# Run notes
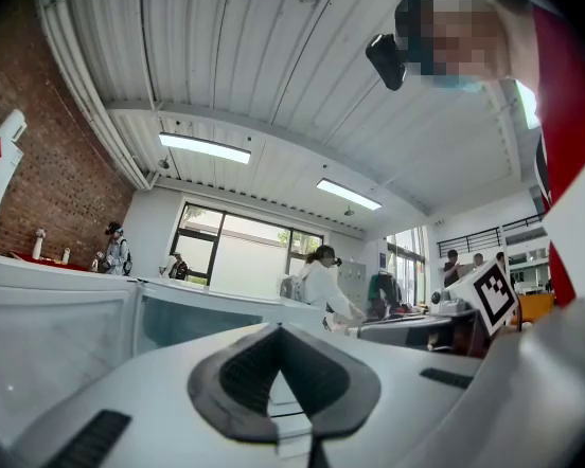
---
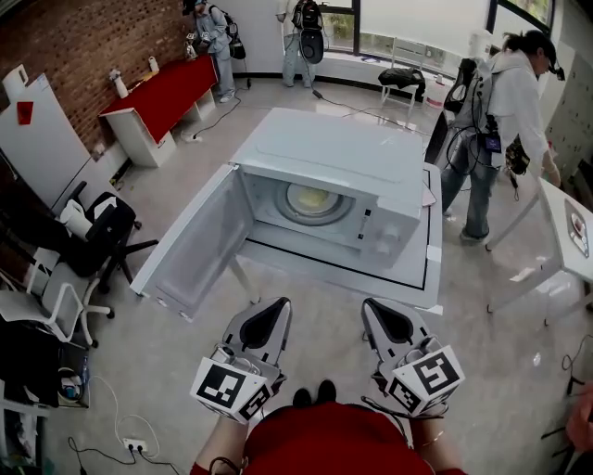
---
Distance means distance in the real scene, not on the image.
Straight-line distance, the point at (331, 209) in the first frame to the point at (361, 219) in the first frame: 0.95m.
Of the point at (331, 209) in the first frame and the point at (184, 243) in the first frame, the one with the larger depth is the point at (331, 209) in the first frame.
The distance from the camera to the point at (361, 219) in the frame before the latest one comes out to 3.92m.
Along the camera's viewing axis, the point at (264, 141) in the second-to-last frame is 1.97m out.
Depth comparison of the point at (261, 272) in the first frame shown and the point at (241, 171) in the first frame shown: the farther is the point at (261, 272) in the first frame shown.
